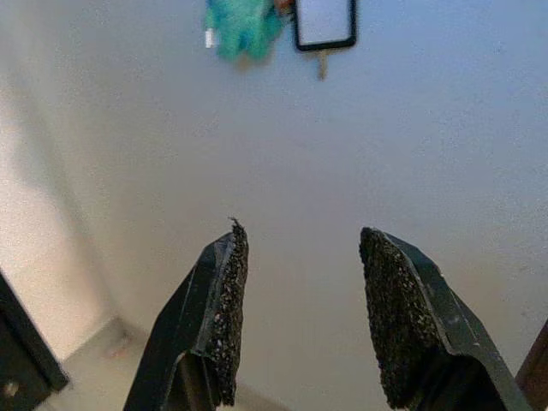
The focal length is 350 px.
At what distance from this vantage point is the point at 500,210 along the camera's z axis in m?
0.369

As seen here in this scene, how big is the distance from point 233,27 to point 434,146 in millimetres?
261

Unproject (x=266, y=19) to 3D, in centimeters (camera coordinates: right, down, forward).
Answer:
(-0.9, -19.9, 37.9)

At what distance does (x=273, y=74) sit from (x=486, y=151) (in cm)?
26.0

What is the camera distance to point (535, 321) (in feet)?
1.309

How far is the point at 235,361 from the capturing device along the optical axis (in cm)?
8.2

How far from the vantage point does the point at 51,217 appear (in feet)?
2.715

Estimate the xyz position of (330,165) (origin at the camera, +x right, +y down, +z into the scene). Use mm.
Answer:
(74, -47, 459)

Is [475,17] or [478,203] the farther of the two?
[478,203]

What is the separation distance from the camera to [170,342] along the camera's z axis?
0.069 m

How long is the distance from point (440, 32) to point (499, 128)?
0.361 feet

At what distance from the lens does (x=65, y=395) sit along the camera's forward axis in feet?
2.896

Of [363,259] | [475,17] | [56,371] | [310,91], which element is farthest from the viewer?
[56,371]

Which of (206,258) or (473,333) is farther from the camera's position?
(206,258)

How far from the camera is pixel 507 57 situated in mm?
310

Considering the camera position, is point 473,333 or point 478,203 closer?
point 473,333

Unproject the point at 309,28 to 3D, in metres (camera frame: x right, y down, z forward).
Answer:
(0.038, -0.187, 0.374)

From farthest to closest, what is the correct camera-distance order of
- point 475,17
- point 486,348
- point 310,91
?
point 310,91 > point 475,17 > point 486,348

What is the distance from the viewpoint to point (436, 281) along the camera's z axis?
80 mm

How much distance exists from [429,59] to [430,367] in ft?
1.143

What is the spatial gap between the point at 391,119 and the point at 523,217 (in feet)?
0.561

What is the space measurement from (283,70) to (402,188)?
20.6 cm

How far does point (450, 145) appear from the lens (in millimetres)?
368
